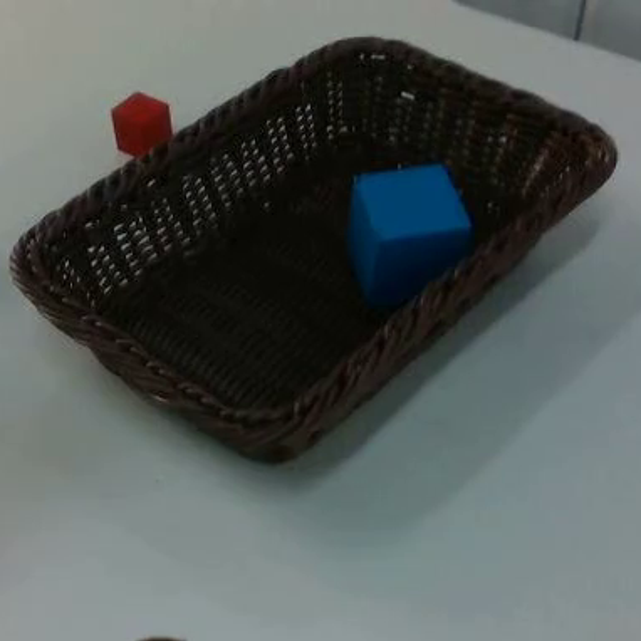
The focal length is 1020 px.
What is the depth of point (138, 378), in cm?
47.1
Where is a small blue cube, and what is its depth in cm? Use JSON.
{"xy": [410, 227], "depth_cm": 51.4}
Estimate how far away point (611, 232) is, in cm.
60.0
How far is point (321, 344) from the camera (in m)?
0.541
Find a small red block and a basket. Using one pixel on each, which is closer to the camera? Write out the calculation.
Small red block: pixel (141, 116), depth ≈ 65.9 cm
Basket: pixel (197, 269), depth ≈ 58.5 cm
Depths: 58.5 < 65.9
Answer: basket
